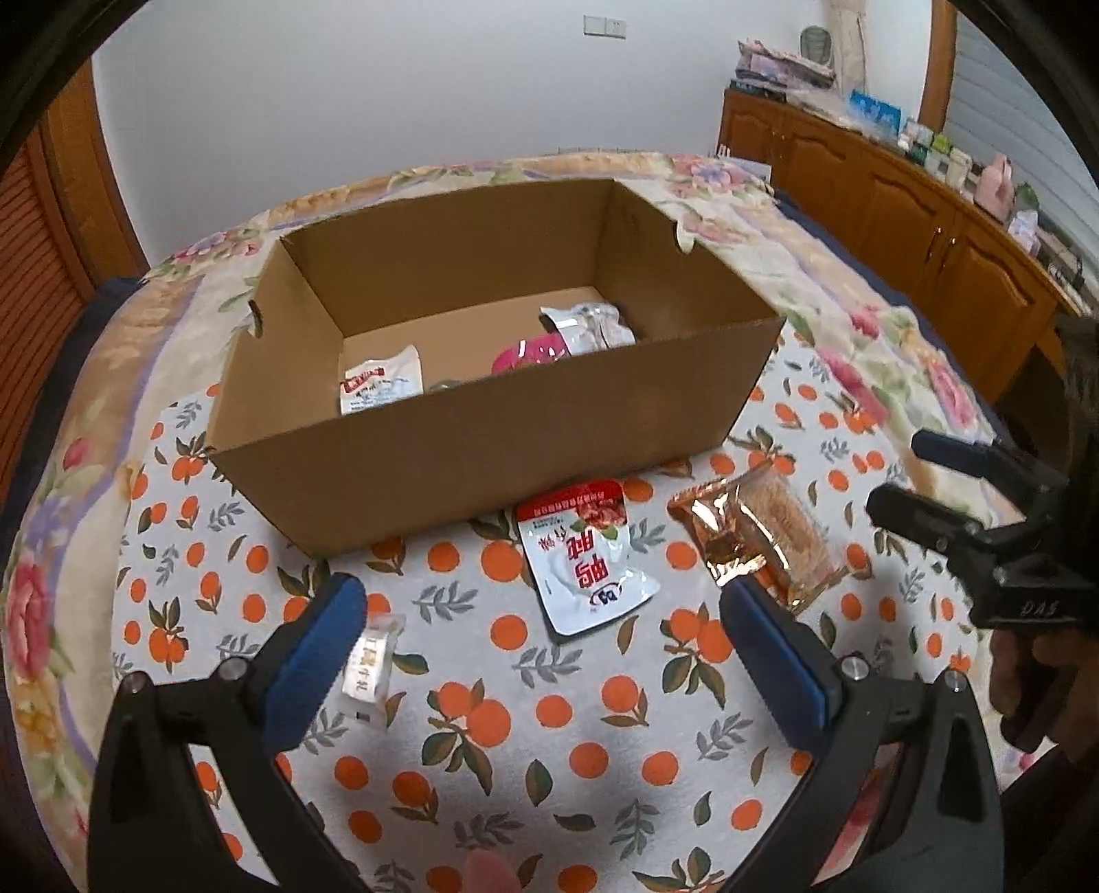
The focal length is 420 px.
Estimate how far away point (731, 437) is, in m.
0.313
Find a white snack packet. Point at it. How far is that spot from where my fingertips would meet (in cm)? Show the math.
Where the fingertips would meet: pixel (544, 566), depth ≈ 13.1 cm
White snack packet: pixel (574, 532), depth ≈ 25.5 cm
Ahead = object depth - fingertip depth = 25.5 - 13.1 = 12.4 cm
Right of the fingertips ≈ 1.8 cm
Down from the fingertips ≈ 1.2 cm
Straight-line distance = √(ahead² + right² + down²) = √(12.4² + 1.8² + 1.2²) = 12.6 cm
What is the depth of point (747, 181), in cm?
79.0
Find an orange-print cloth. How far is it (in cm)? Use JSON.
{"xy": [624, 755], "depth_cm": 18.3}
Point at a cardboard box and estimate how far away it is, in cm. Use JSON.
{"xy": [452, 274], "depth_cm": 36.3}
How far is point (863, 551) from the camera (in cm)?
25.2
